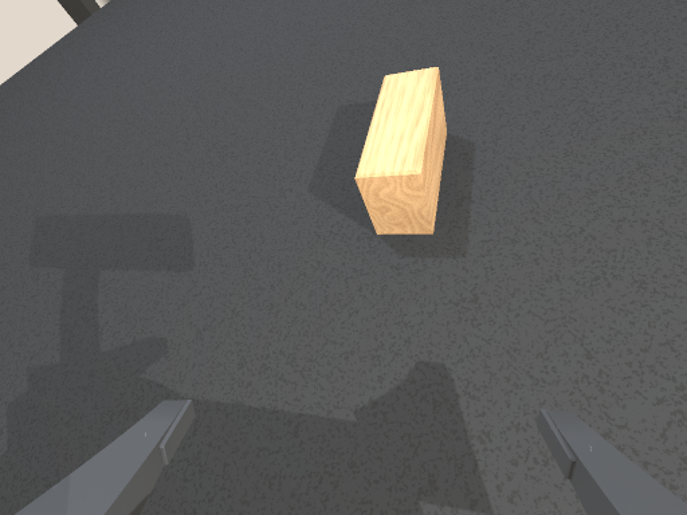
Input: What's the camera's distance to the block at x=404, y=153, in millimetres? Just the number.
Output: 184
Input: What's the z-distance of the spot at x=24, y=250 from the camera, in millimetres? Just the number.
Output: 335
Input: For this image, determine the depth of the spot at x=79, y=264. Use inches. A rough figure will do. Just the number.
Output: 12
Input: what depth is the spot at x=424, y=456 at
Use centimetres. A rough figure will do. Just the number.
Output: 15
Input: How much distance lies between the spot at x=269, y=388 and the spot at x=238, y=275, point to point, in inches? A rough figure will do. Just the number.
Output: 3
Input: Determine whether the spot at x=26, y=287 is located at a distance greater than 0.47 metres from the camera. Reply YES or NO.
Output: NO
